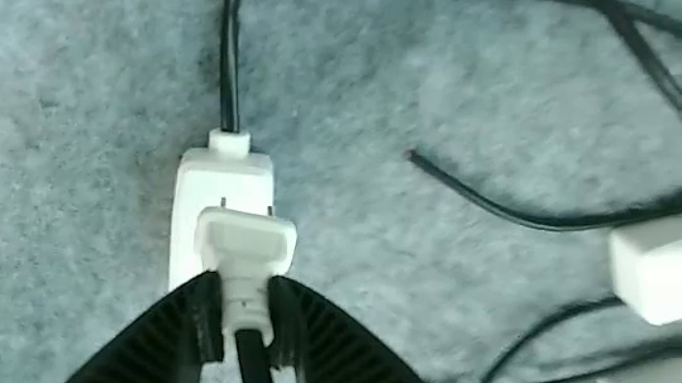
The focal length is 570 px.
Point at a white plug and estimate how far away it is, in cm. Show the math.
Position in the image: (647, 248)
Edges: (645, 223), (645, 319)
Span in the image = 319 - 223 = 96 px
True span ~ 3.1 cm
Distance from the camera = focal length * true span / span in the image = 570 * 3.1 / 96 = 18.4 cm
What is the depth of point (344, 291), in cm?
19.8
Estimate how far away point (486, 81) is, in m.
0.173
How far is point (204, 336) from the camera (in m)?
0.110
